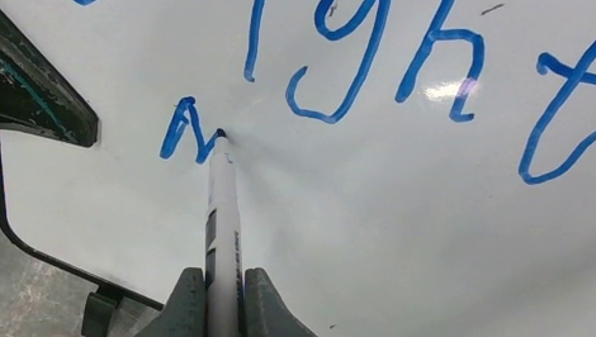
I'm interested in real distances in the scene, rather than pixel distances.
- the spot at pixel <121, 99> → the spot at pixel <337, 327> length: 12.8 centimeters
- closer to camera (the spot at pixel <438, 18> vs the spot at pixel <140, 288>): The spot at pixel <438, 18>
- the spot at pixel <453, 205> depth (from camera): 18.0 centimeters
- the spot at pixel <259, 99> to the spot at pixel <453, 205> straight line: 7.0 centimeters
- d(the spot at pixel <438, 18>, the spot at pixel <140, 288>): 17.4 centimeters
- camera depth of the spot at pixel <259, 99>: 17.3 centimeters
